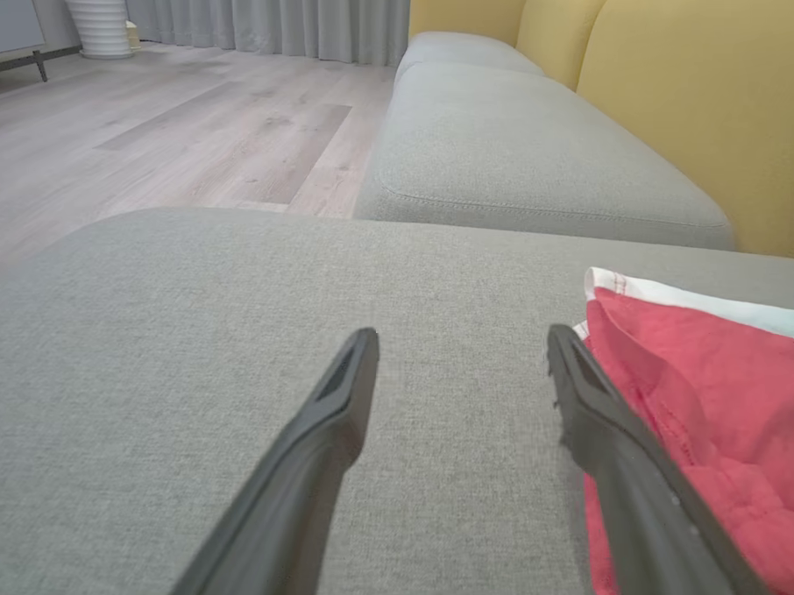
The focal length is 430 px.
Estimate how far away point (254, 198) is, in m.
1.230
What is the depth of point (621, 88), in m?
1.120
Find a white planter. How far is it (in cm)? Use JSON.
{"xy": [95, 6], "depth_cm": 236.6}
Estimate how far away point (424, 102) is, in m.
0.887
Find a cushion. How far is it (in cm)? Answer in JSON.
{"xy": [500, 155], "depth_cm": 63.8}
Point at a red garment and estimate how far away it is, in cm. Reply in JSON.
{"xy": [777, 444], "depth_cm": 16.9}
